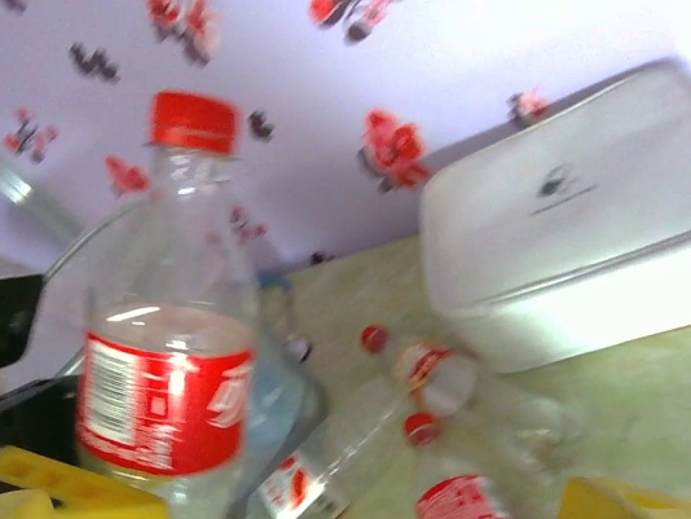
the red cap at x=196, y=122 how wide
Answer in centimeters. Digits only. 1.6
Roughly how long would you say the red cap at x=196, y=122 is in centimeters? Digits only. 2.8
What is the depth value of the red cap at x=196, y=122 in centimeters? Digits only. 16.5
